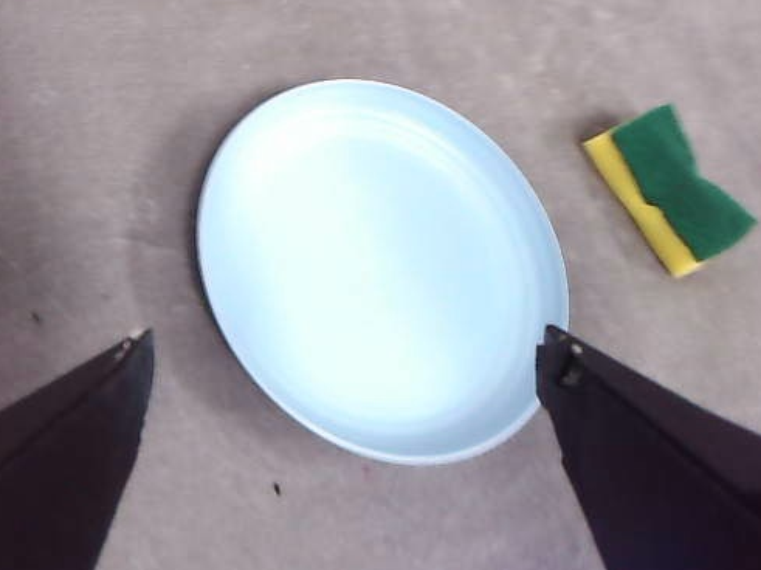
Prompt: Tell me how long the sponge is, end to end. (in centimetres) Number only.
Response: 9.6

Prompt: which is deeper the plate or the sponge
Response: sponge

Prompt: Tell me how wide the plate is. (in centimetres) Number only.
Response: 19.7

